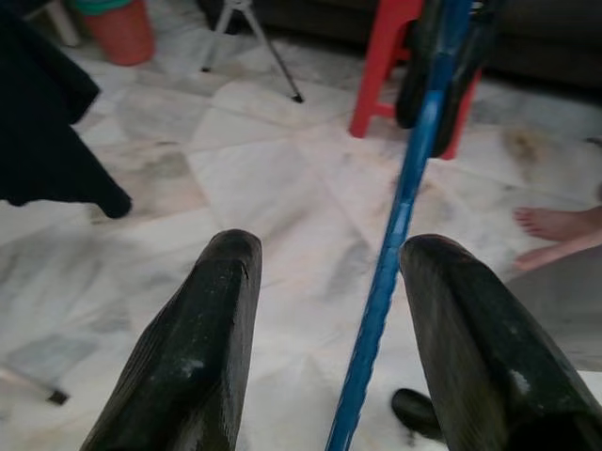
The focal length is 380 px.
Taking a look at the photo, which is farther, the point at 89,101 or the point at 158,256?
the point at 158,256

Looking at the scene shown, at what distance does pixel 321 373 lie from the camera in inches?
31.68

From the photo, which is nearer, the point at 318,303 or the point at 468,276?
the point at 468,276

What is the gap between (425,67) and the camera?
0.182m

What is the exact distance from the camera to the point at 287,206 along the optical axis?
1.046 meters

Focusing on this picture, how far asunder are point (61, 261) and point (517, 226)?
3.926 feet

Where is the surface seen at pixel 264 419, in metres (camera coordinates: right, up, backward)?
(-0.081, -0.391, -0.756)

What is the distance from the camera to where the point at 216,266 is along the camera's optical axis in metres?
0.071

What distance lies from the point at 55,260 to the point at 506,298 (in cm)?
112.0

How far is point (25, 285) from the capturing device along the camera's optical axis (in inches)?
36.50

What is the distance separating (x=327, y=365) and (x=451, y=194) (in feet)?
1.971

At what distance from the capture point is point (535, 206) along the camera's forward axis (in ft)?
3.477

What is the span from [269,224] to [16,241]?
670mm

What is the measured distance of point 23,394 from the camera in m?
0.810

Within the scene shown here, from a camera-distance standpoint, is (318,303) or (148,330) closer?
(148,330)

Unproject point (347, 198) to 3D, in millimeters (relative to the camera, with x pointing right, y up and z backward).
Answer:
(118, 71, -1059)

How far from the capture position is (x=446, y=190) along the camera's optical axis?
43.01 inches

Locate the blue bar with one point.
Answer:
[401,225]
